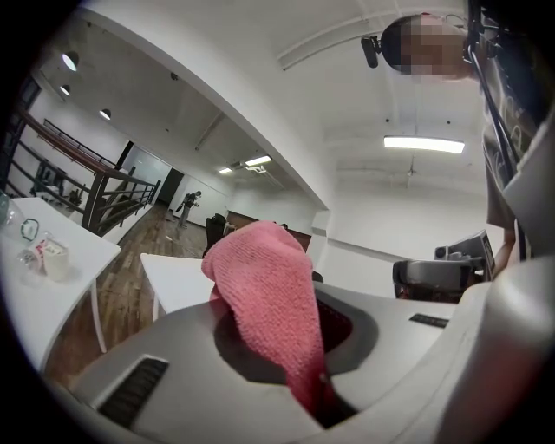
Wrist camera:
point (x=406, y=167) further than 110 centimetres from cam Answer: Yes
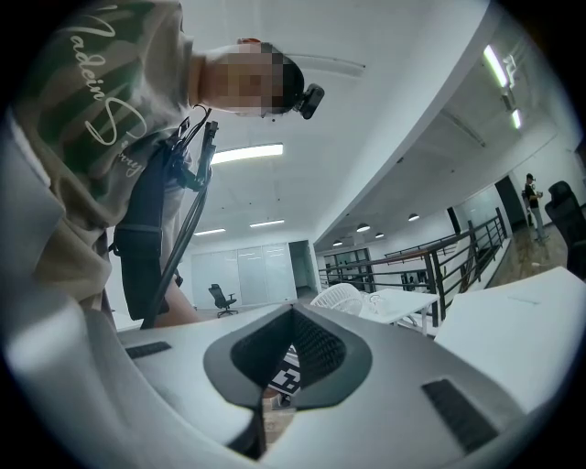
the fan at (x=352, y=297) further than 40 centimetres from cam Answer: No
